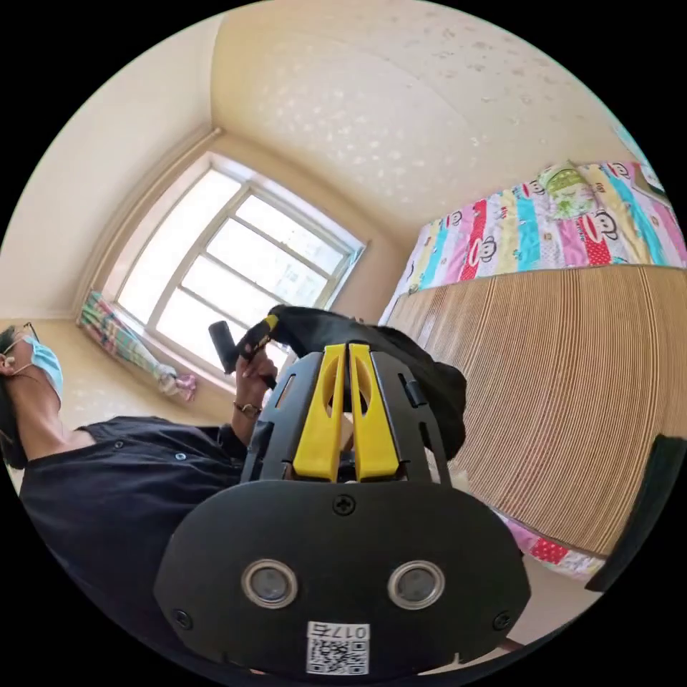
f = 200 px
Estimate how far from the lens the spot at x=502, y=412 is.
About 46.8 cm.
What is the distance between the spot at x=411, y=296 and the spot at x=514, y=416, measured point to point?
About 90.2 cm.
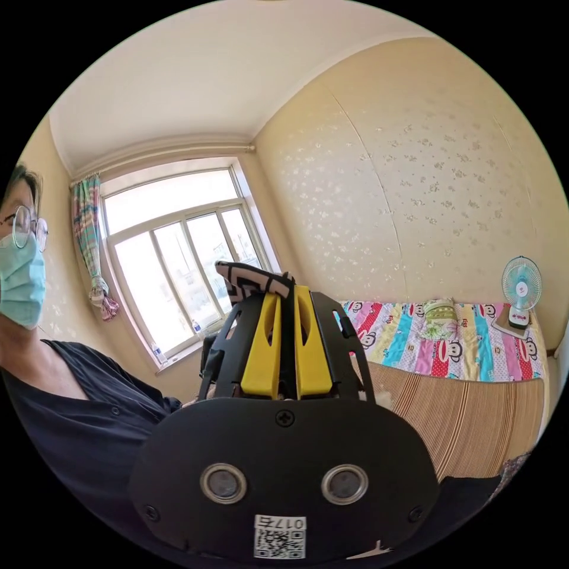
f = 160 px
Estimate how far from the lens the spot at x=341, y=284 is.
About 180.0 cm.
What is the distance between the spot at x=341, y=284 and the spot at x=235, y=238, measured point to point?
About 140.6 cm.
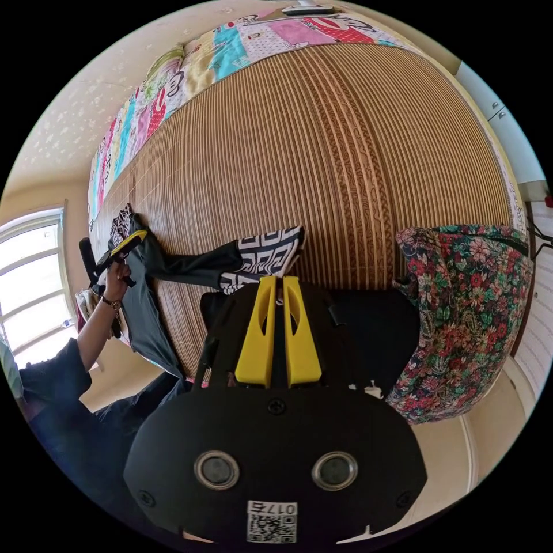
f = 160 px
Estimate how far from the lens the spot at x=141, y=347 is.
About 37.5 cm.
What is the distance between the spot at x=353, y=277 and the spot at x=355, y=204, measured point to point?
About 7.1 cm.
